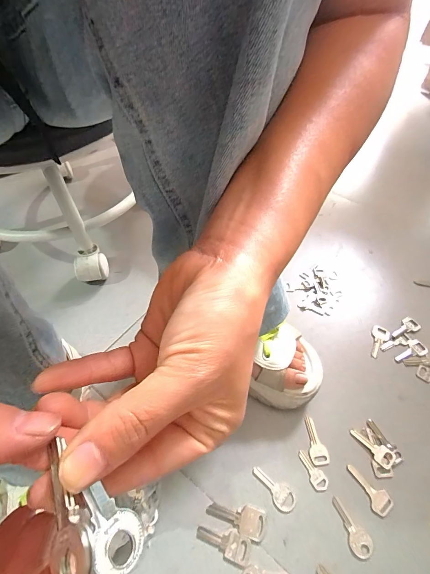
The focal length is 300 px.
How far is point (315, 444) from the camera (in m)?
0.352
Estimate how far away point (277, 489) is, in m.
0.324
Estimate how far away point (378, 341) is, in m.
0.429
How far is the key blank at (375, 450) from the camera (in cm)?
34.8
